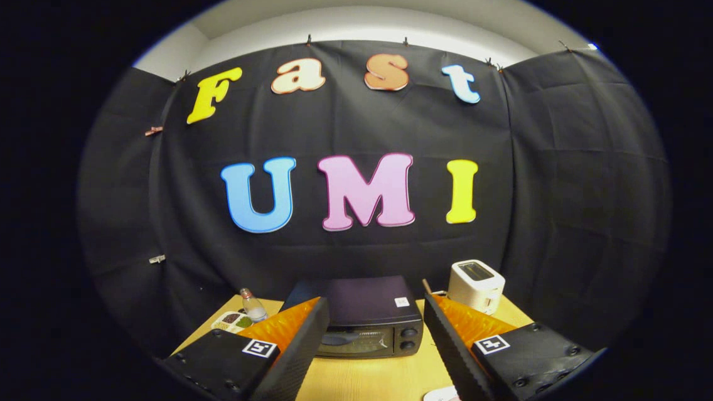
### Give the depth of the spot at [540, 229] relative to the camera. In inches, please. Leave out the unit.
27.4

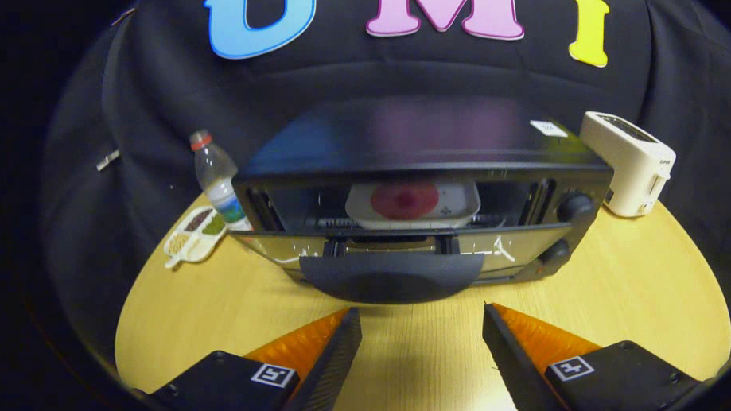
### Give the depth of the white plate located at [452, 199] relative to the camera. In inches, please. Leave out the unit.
11.2

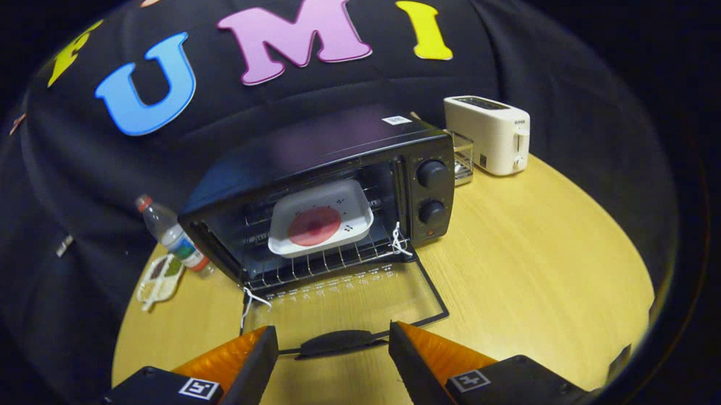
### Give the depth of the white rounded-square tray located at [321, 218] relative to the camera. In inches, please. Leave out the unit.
13.3

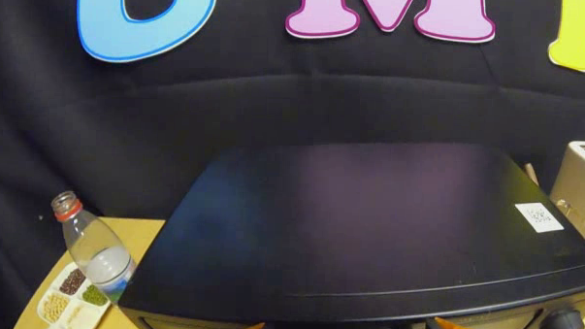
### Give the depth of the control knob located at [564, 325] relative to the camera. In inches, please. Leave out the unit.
4.6

